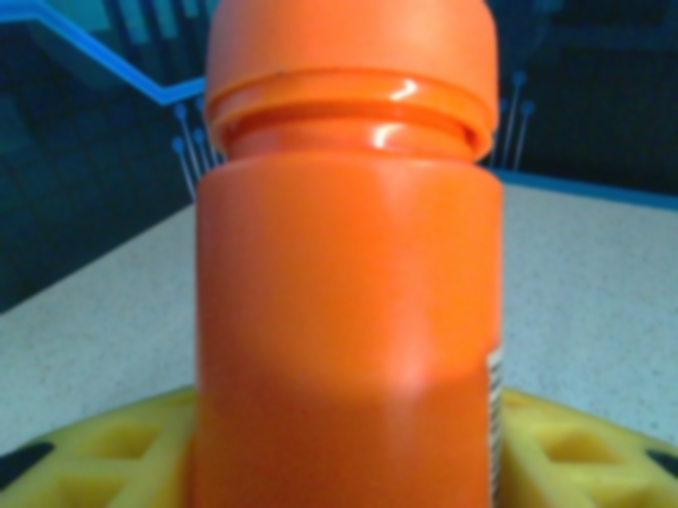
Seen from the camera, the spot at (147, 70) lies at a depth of 48.6 cm.
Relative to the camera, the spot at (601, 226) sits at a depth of 47.9 cm.
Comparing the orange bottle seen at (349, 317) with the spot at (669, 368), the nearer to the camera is the orange bottle seen at (349, 317).
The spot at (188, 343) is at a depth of 36.3 cm.
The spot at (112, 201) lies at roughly 48.5 cm from the camera.
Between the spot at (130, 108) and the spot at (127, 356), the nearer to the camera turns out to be the spot at (127, 356).
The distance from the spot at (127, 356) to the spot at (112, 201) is 21.6 cm.
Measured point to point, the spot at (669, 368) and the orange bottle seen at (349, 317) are 36.9 cm apart.
